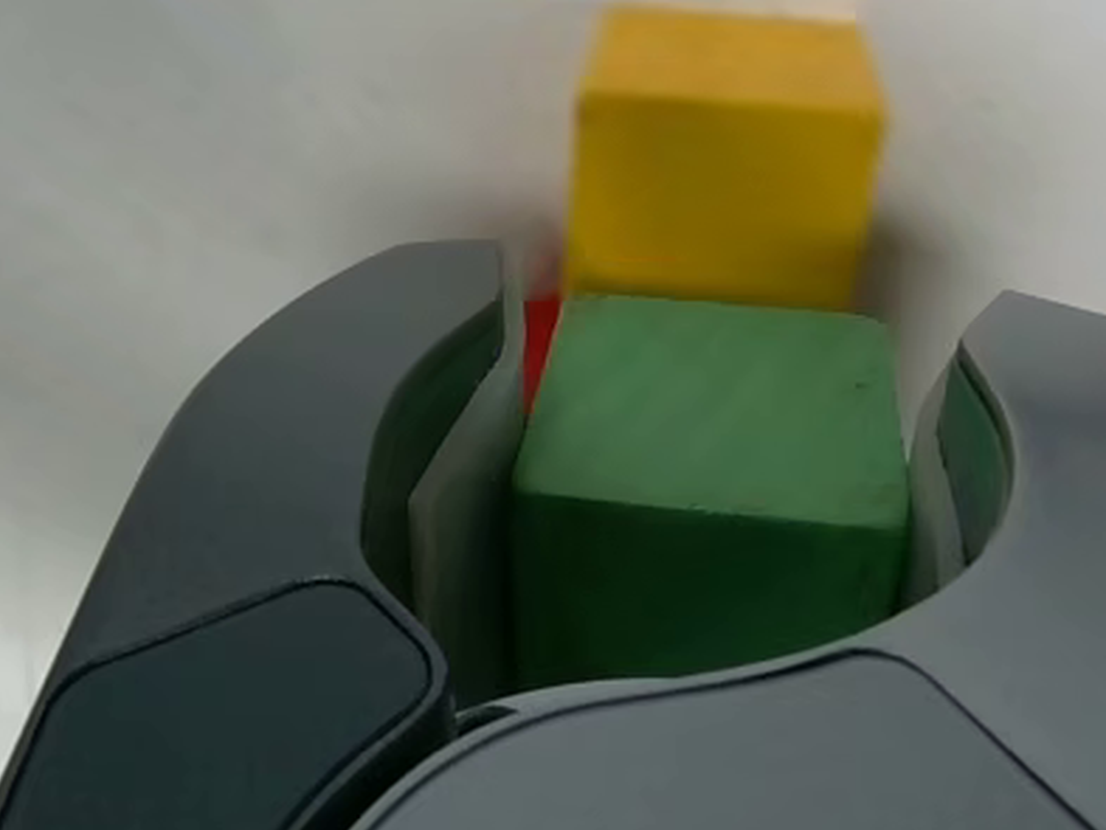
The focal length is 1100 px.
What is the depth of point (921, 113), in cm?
17.3
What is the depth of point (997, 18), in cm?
16.4
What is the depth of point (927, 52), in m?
0.168
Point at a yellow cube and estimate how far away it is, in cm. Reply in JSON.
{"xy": [730, 130], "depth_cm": 13.4}
